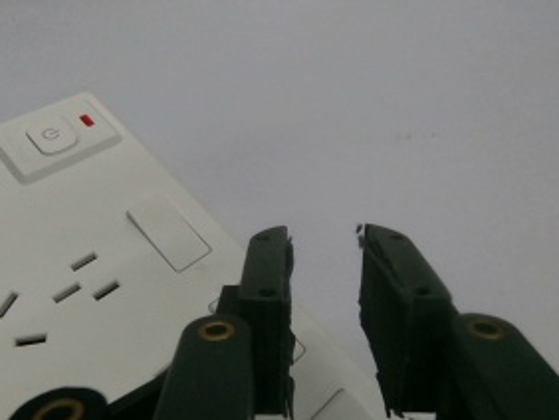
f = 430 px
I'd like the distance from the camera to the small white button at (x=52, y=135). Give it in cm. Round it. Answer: 15 cm
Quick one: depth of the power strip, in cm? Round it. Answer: 13 cm
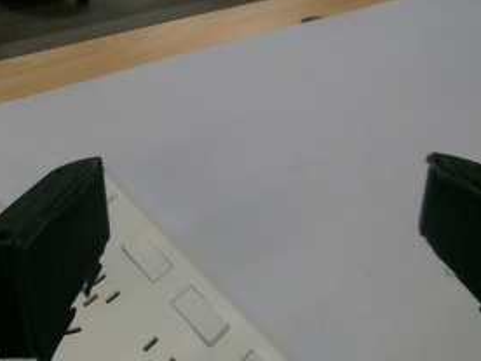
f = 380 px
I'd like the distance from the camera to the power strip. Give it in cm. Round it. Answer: 19 cm
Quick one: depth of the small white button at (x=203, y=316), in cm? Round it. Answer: 19 cm
